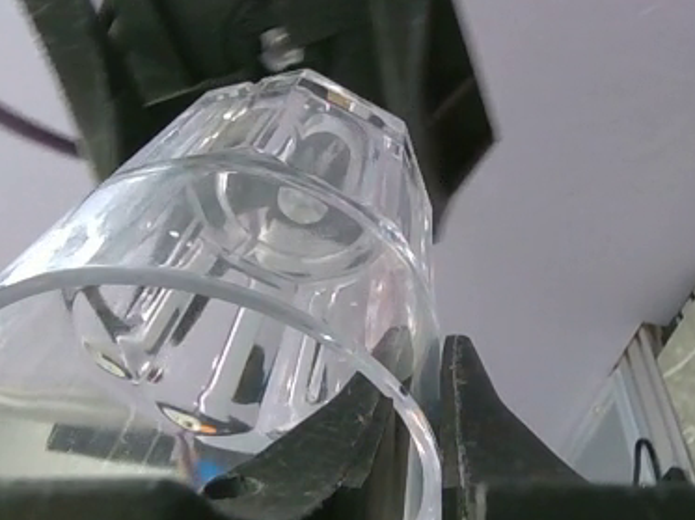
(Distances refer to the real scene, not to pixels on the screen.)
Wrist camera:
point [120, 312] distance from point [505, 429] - 88 millimeters.
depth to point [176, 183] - 126 millimeters.
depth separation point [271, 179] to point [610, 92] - 549 millimeters.
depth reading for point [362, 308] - 115 millimeters.
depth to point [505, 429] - 91 millimeters.
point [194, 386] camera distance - 149 millimeters.
